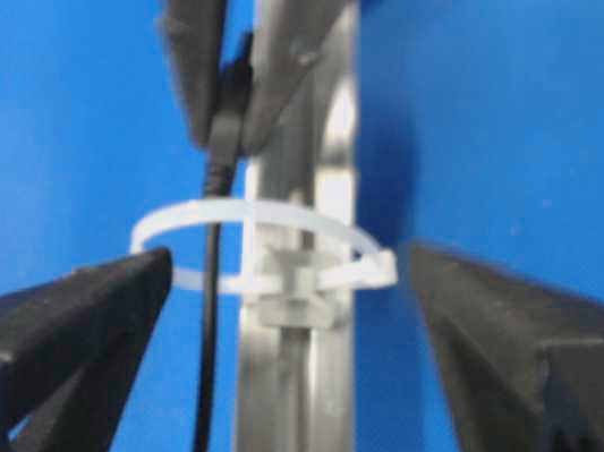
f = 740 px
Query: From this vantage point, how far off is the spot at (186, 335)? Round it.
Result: 8 in.
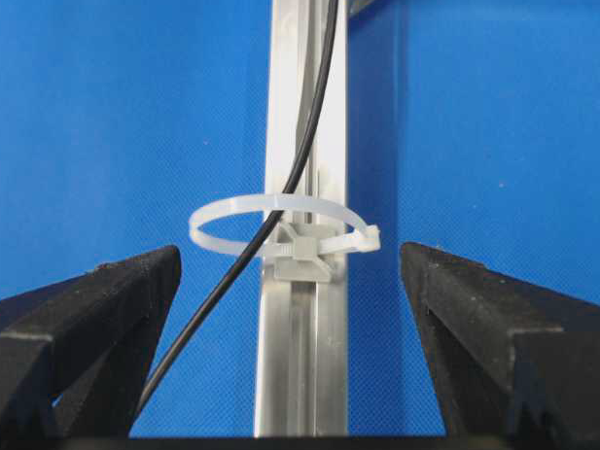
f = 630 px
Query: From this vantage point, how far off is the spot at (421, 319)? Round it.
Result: 5 in.
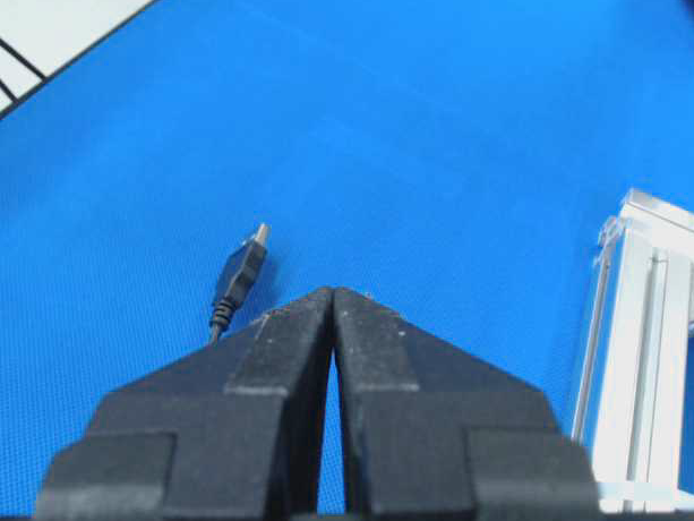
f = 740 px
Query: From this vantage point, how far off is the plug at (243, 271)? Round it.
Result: 10 in.
